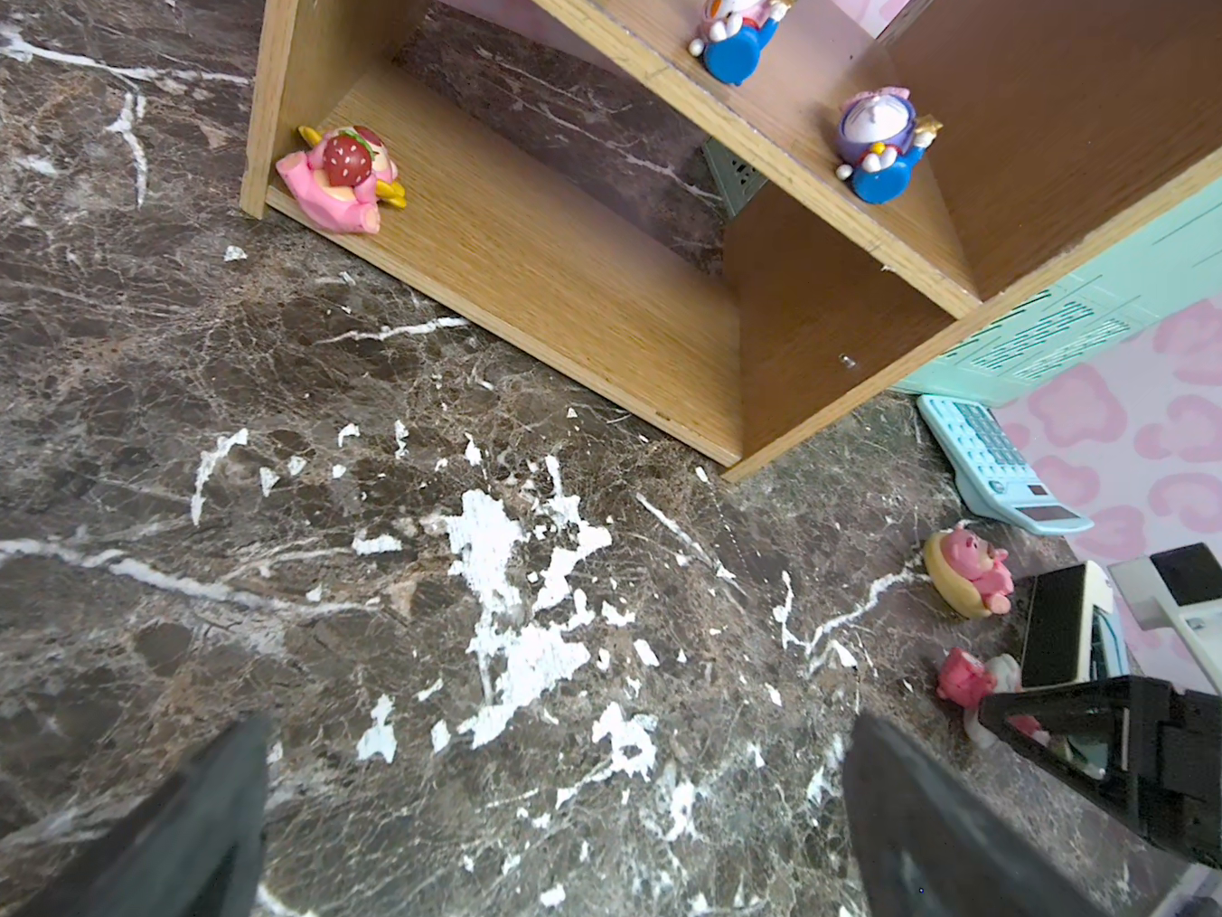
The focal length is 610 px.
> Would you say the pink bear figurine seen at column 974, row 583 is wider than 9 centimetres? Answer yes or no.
No.
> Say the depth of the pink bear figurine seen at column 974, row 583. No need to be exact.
Maybe 44 centimetres.
